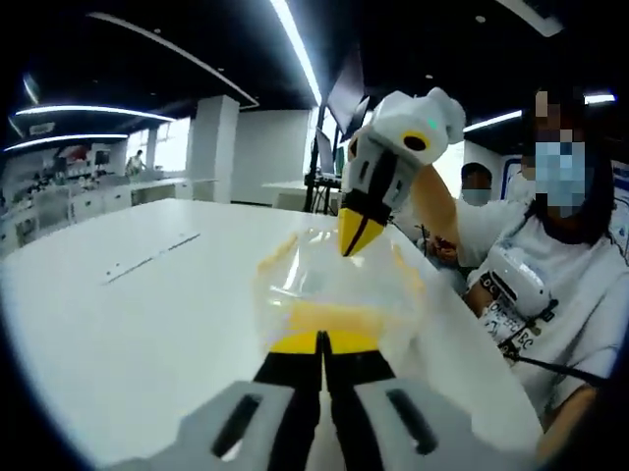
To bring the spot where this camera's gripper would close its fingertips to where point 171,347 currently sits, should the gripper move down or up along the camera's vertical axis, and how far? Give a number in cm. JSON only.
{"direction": "down", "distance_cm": 6.0}

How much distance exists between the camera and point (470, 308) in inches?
12.27

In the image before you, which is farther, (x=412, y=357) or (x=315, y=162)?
(x=315, y=162)

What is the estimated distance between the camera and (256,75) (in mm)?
2850

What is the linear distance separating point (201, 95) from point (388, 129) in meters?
5.015

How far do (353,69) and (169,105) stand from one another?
16.588 feet

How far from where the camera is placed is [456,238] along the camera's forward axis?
385 millimetres

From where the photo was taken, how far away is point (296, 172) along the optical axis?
4.737m

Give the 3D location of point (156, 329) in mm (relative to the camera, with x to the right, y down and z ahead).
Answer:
(-176, 103, 155)

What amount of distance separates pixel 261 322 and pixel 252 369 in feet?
0.223

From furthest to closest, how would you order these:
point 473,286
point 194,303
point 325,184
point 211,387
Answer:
point 325,184 > point 473,286 > point 194,303 > point 211,387

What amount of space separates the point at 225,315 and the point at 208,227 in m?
0.396

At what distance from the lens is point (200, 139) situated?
3.605m

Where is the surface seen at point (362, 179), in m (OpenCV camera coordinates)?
(0.044, -0.057, 0.204)

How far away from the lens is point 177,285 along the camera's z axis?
0.800ft

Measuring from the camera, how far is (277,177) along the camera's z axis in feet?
15.722

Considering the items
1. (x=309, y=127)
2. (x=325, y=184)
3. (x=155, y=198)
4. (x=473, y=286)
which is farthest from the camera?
(x=309, y=127)

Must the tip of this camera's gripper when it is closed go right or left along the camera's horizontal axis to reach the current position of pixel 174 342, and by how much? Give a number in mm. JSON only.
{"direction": "left", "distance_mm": 142}

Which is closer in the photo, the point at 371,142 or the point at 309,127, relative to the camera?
the point at 371,142

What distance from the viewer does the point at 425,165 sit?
200 mm

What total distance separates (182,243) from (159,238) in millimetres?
80

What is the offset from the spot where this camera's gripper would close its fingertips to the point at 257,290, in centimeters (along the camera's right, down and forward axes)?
(-8.1, 2.7, 14.4)

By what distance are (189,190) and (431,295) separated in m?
3.298

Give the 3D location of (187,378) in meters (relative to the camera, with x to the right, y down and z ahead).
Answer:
(-0.111, 0.122, 0.116)

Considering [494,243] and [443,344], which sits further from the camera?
[494,243]

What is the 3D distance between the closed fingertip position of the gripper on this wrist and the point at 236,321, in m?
0.131

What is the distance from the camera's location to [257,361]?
15.7cm
